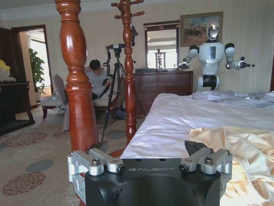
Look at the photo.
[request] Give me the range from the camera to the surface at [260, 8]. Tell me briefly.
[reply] About 315 centimetres from the camera.
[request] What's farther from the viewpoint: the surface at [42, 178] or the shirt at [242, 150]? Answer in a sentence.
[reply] The surface at [42, 178] is the farther one.
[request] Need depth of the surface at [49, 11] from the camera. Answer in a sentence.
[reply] It's roughly 385 centimetres from the lens.
